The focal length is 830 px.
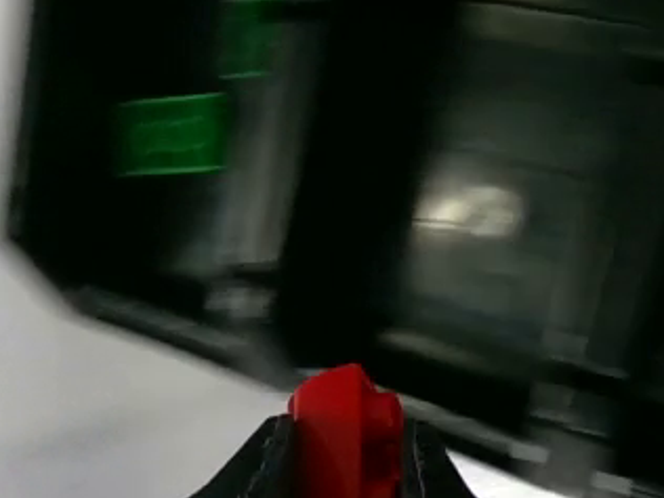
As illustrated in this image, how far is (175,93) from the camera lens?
1.273 ft

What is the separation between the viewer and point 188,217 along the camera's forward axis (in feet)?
1.29

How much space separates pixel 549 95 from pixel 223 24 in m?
0.15

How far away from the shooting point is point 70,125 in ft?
1.17

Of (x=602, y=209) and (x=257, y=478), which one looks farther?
(x=602, y=209)

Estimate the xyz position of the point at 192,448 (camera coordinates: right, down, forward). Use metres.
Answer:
(-0.068, 0.098, 0.400)

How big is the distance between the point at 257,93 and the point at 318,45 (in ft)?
0.08

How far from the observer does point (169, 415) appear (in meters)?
0.41

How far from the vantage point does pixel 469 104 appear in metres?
0.33

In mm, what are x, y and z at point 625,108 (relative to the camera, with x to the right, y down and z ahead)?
(82, -39, 231)

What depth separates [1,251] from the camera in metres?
0.45

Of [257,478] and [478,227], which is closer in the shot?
[257,478]

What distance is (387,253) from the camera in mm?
347

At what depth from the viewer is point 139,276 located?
40.1cm

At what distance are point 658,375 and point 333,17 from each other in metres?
0.17

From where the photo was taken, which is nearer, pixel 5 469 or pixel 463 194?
pixel 463 194

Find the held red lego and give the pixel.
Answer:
(345, 417)

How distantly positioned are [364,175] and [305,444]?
0.666 feet
